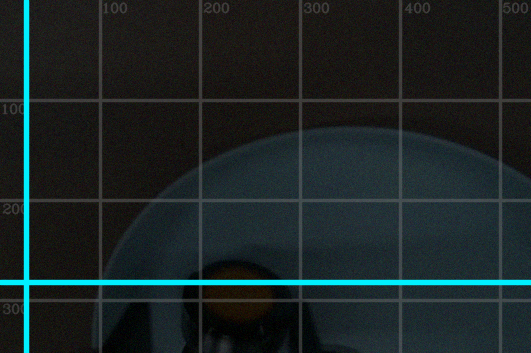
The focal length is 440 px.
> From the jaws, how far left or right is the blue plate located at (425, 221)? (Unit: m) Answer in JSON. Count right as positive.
{"right_m": 0.069}
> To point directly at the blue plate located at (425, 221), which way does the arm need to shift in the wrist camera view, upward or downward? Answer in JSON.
{"estimate": "up"}
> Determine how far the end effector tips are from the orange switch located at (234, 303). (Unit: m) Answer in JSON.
{"estimate_m": 0.031}
